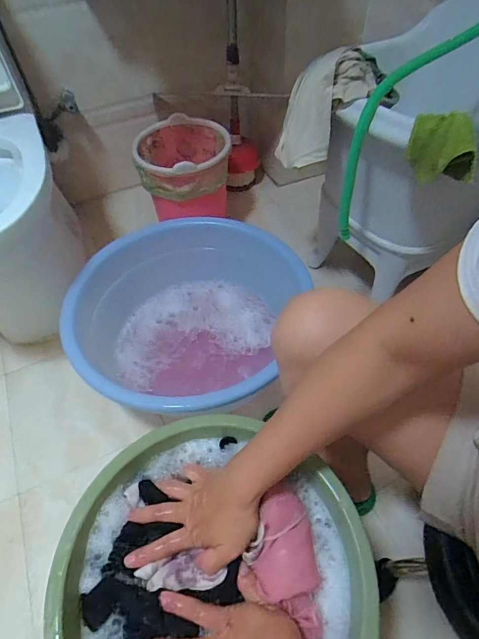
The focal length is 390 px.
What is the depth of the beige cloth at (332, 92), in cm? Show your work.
Endpoints: (362, 49), (280, 163)
True size ≈ 24.9 cm
Apparent size = √((362 - 280)² + (163 - 49)²) = 140 px
Distance = focal length · true size / apparent size = 390 · 24.9 / 140 = 69.4 cm
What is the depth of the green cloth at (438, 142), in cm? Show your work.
Endpoints: (406, 147), (478, 147)
True size ≈ 10.9 cm
Apparent size = 478 - 406 = 72 px
Distance = focal length · true size / apparent size = 390 · 10.9 / 72 = 59.0 cm
